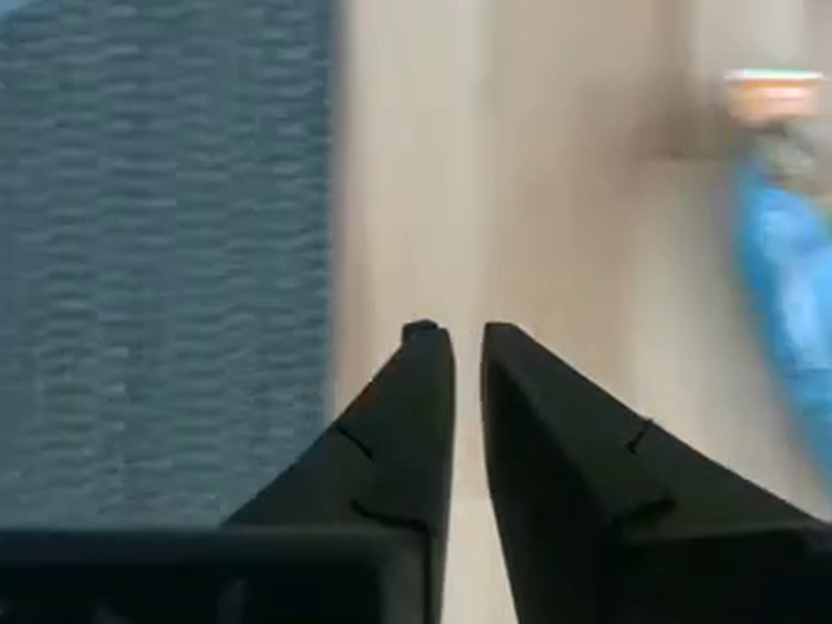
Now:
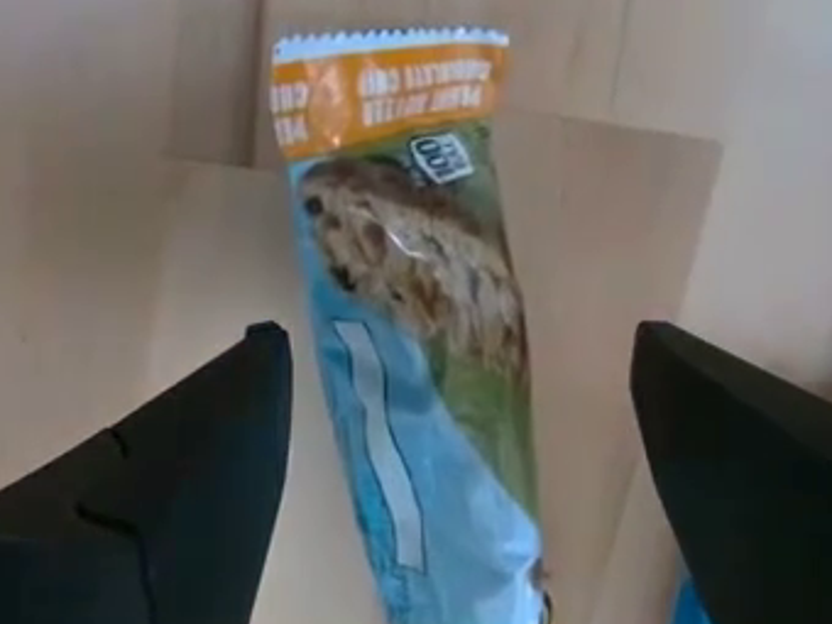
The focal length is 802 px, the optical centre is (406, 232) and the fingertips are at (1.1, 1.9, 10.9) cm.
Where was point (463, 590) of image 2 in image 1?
out of view
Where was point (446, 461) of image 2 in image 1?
out of view
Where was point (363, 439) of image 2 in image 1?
[783, 283]
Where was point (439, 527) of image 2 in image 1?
out of view
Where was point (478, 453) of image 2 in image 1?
out of view
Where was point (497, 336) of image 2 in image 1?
out of view
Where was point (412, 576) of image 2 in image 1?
[821, 376]
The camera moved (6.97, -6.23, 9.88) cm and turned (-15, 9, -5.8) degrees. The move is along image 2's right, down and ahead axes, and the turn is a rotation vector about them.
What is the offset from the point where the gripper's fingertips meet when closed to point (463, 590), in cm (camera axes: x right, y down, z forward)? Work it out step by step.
In image 1: out of view, so can't triangulate
Depth by eye ≈ 11.5 cm
Right of the camera = (x - centre x) · depth / focal length = (463 - 406) · 11.5 / 802 = 0.8 cm
Down from the camera = (y - centre y) · depth / focal length = (590 - 232) · 11.5 / 802 = 5.1 cm
From the fingertips = (right, down, depth) - fingertips = (0.8, 5.1, 11.5) - (1.1, 1.9, 10.9) = (-0.3, 3.2, 0.6) cm
Would the fingertips close on that exact spot? no
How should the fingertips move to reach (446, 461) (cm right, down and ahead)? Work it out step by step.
In image 1: out of view, so can't triangulate
Depth by eye ≈ 10.7 cm
Right of the camera = (x - centre x) · depth / focal length = (446 - 406) · 10.7 / 802 = 0.5 cm
Down from the camera = (y - centre y) · depth / focal length = (461 - 232) · 10.7 / 802 = 3.1 cm
From the fingertips = (right, down, depth) - fingertips = (0.5, 3.1, 10.7) - (1.1, 1.9, 10.9) = (-0.6, 1.2, -0.2) cm
Would the fingertips close on that exact spot? maybe
